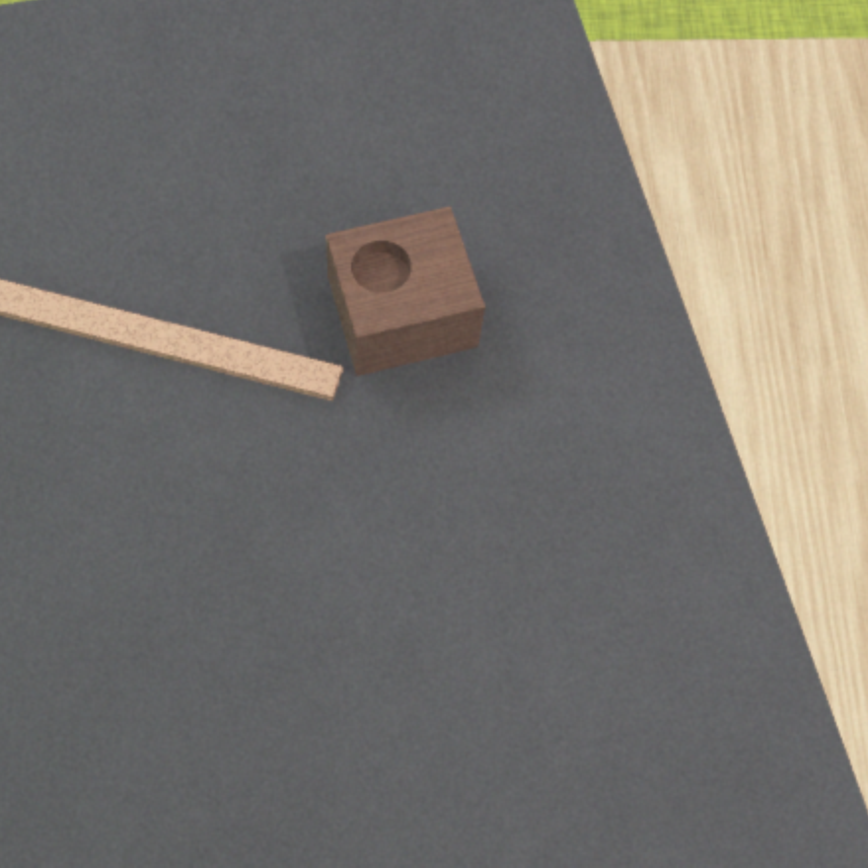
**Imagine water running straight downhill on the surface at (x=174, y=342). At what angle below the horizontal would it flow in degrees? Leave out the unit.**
1

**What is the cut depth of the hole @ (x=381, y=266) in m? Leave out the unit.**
0.012

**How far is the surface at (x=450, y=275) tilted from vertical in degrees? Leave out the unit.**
90

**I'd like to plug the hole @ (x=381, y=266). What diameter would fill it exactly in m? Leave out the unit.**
0.031

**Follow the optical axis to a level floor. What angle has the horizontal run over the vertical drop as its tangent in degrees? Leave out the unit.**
23

